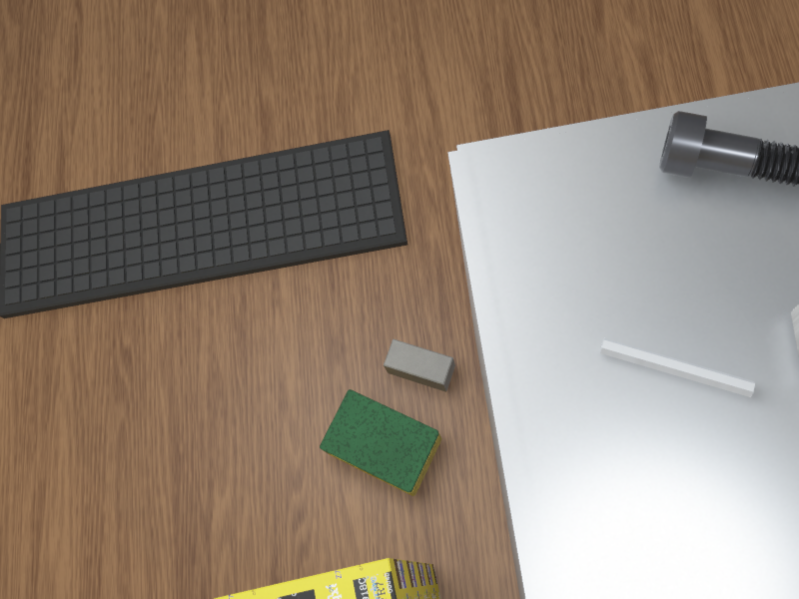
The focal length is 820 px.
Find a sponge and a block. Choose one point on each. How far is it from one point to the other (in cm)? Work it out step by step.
Sponge: at (382, 442), depth ≈ 74.2 cm
Block: at (419, 364), depth ≈ 76.5 cm
Gap across the image ≈ 7.7 cm
Depth gap = 76.5 - 74.2 = 2.3 cm
Total distance = sqrt(gap across the image^2 + depth gap^2) = sqrt(7.7^2 + 2.3^2) = 8.0 cm
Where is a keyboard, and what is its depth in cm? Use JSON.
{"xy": [201, 225], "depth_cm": 86.0}
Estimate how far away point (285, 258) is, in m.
0.839
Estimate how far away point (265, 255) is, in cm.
84.0
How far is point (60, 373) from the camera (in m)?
0.845
